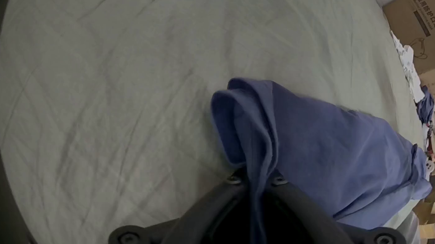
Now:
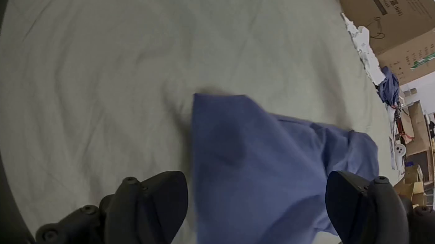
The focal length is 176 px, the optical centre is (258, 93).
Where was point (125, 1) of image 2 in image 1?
out of view
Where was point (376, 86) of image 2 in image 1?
[416, 103]
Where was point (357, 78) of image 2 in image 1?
[404, 94]
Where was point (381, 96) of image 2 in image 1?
[418, 114]
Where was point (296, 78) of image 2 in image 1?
[377, 90]
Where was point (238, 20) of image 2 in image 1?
[343, 35]
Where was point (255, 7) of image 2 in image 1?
[348, 24]
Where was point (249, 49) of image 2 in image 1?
[353, 62]
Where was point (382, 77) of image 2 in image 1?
[422, 95]
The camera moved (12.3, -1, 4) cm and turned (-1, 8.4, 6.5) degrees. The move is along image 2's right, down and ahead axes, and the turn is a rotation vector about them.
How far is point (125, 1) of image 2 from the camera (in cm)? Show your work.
In image 1: out of view, so can't triangulate
Estimated depth ≈ 14.0 cm
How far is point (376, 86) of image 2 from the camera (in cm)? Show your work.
In image 1: (416, 103)
Lens distortion: too large to triangulate
Estimated depth ≈ 71.4 cm
